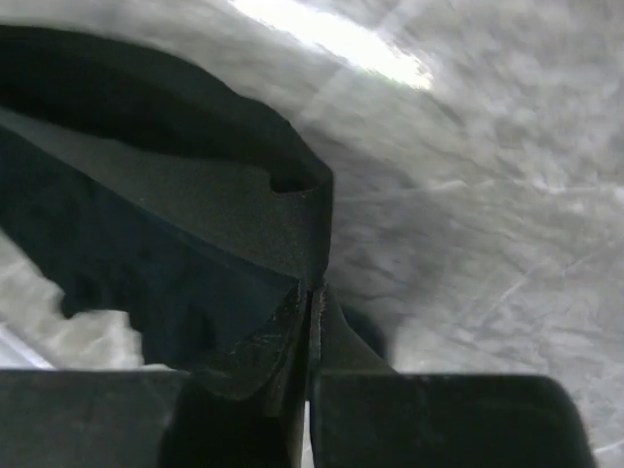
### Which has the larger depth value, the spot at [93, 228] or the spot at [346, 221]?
the spot at [93, 228]

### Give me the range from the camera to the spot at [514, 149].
21.3 centimetres

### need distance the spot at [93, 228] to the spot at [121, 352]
9.4 centimetres

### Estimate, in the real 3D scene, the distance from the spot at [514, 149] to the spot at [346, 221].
9.3 centimetres

